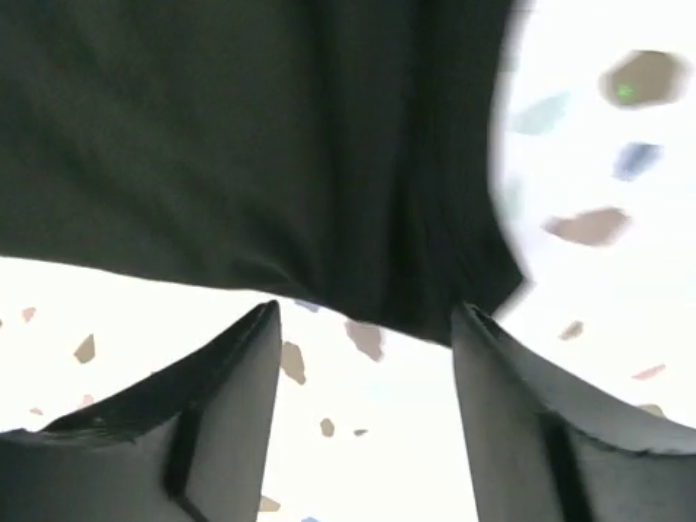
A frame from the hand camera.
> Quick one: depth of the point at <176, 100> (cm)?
About 15.3 centimeters.
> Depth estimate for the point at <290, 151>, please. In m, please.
0.154 meters, roughly.
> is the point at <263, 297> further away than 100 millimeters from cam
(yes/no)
yes
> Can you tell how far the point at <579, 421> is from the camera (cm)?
Roughly 7.4 centimeters.
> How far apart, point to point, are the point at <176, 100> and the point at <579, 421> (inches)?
Approximately 5.0 inches.
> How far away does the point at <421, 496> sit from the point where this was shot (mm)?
Approximately 223 millimeters.
